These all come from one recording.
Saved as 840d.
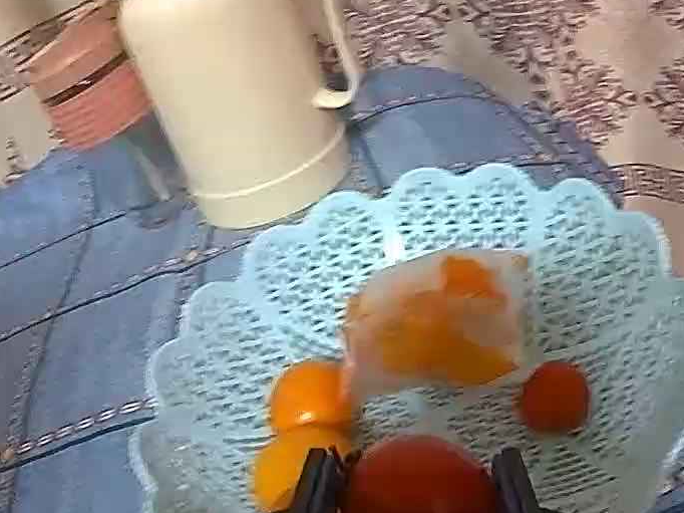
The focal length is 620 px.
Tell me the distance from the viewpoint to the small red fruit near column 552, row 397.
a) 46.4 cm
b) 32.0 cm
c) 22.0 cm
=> c) 22.0 cm
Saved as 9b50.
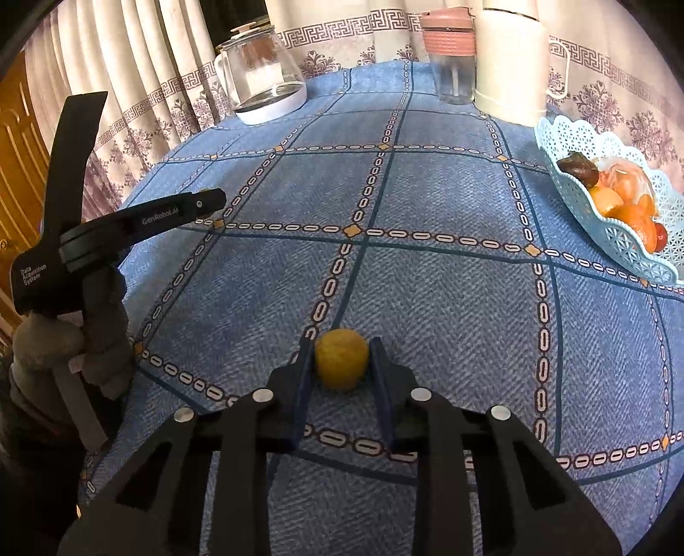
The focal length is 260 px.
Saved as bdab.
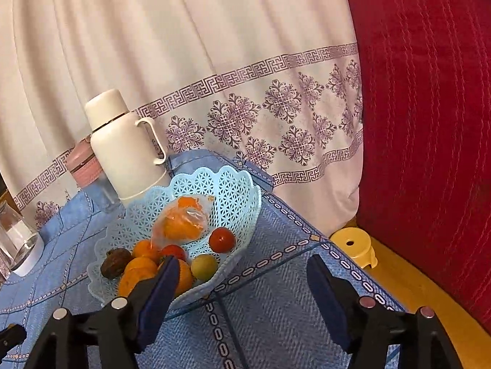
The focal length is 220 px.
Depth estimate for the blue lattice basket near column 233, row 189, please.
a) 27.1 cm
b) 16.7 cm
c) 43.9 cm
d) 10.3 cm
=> a) 27.1 cm
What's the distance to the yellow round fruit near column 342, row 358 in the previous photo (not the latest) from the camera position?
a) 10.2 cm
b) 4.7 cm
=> a) 10.2 cm
